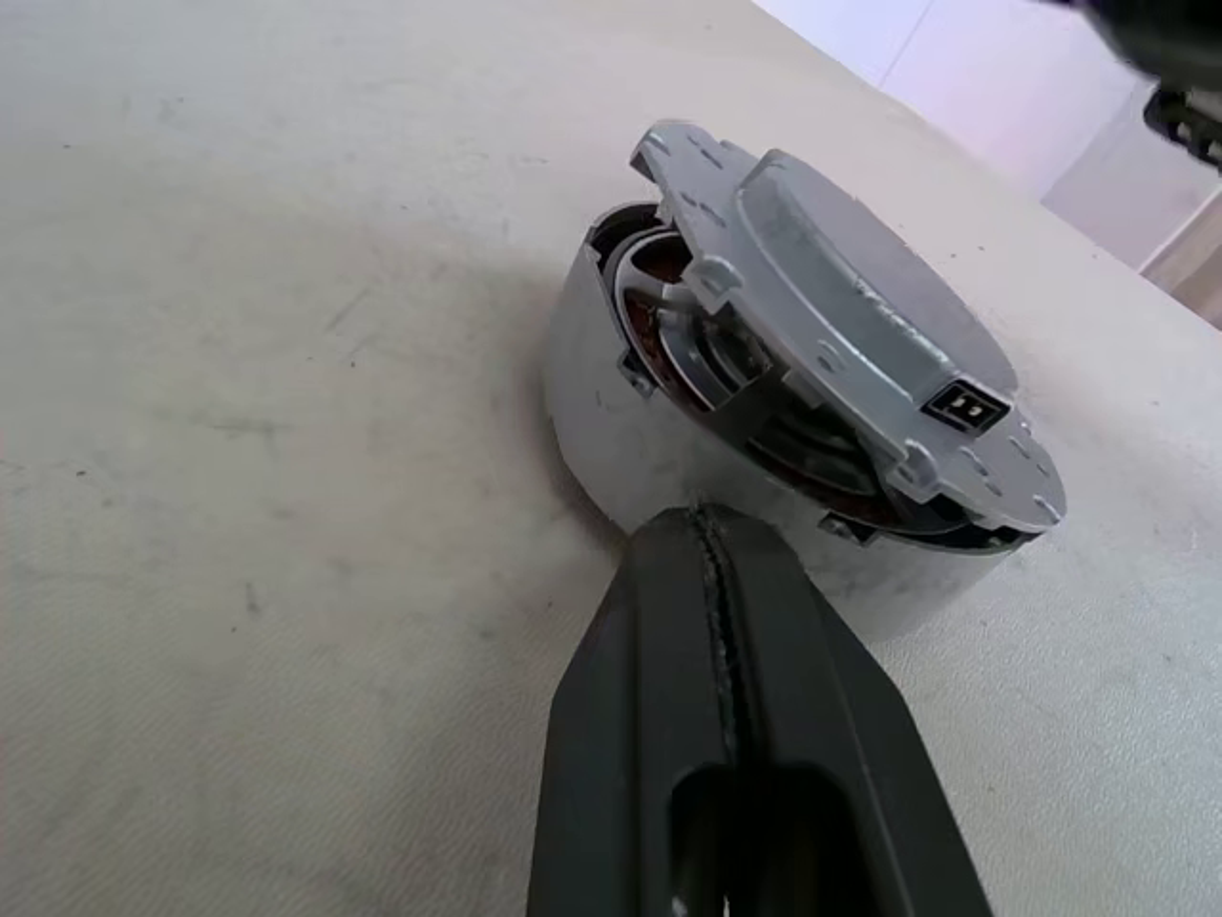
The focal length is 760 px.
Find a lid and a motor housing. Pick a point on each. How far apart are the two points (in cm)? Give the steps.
Lid: pixel (858, 323), depth ≈ 10.3 cm
Motor housing: pixel (606, 411), depth ≈ 10.8 cm
Gap in the image plane ≈ 3.6 cm
Depth gap = 10.8 − 10.3 = 0.5 cm
Straight-line distance = √(gap in the image plane² + depth gap²) = √(3.6² + 0.5²) = 3.6 cm
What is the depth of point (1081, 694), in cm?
14.1
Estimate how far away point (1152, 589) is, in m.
0.18
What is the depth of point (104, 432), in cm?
9.7
